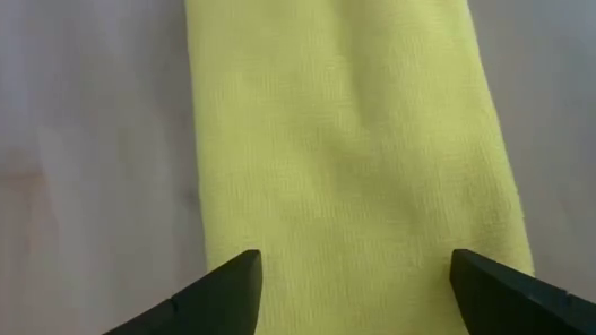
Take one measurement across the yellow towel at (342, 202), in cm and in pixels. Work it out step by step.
Real size ≈ 10.4 cm
Edges: (202, 214), (514, 189)
Size in pixels = √((514 - 202)² + (214 - 189)²) = 313 px
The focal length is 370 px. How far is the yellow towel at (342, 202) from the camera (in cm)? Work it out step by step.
Distance = focal length · real size / size in pixels = 370 · 10.4 / 313 = 12.3 cm
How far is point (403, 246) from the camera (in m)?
0.118
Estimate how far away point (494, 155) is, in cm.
12.1
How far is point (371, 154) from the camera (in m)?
0.123
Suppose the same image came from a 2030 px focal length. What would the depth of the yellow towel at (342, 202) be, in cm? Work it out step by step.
Distance = focal length · real size / size in pixels = 2030 · 10.4 / 313 = 67.5 cm
